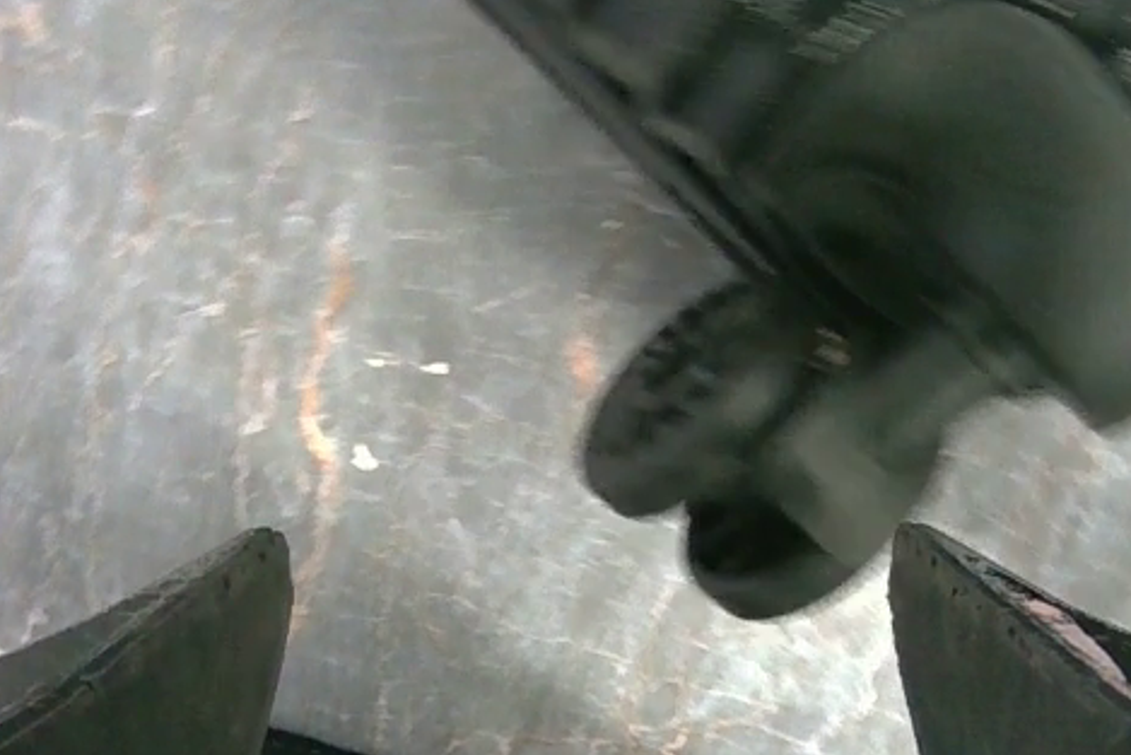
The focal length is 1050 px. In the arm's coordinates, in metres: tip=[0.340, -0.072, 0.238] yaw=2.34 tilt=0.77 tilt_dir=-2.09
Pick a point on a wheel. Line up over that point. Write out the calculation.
Wheel: at (763, 568)
Where the gripper would land: (759, 375)
Gap right in the image ≈ 0.021 m
Gap up in the image ≈ -0.016 m
Image right, in the arm's axes = (cos(yaw), sin(yaw)) = (cos(2.34), sin(2.34)) = (-0.696, 0.718)
Image up, in the arm's axes = (-sin(yaw), cos(yaw)) = (-0.718, -0.696)
Move = gap right × image right + gap up × image up = 0.021 × (-0.696, 0.718) + (-0.016) × (-0.718, -0.696) = (-0.003, 0.026) m
Goal = tip + move = (0.340, -0.072) + (-0.003, 0.026) = (0.337, -0.046) m
Length of the move = √((-0.003)² + 0.026²) = 0.026 m
Already lined up (within 0.02 m)? 0.026 ≥ 0.02, so no
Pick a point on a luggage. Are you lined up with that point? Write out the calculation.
Luggage: at (1067, 92)
Where the gripper would land: (759, 375)
Gap right in the image ≈ 0.063 m
Gap up in the image ≈ 0.062 m
Image right, in the arm's axes = (cos(yaw), sin(yaw)) = (cos(2.34), sin(2.34)) = (-0.696, 0.718)
Image up, in the arm's axes = (-sin(yaw), cos(yaw)) = (-0.718, -0.696)
Move = gap right × image right + gap up × image up = 0.063 × (-0.696, 0.718) + 0.062 × (-0.718, -0.696) = (-0.088, 0.002) m
Goal = tip + move = (0.340, -0.072) + (-0.088, 0.002) = (0.252, -0.070) m
Length of the move = √((-0.088)² + 0.002²) = 0.088 m
Lined up (within 0.02 m)? 0.088 ≥ 0.02, so no
